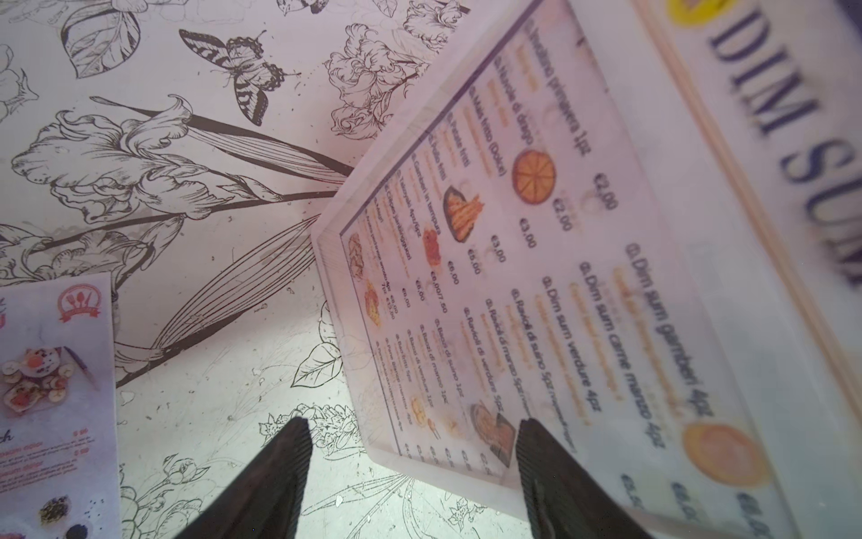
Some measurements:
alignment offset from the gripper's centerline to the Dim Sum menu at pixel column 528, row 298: 36 millimetres to the right and 34 millimetres up
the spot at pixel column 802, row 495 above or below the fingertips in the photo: below
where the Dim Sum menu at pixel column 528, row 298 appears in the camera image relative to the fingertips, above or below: above
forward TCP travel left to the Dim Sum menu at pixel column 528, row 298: 21 millimetres
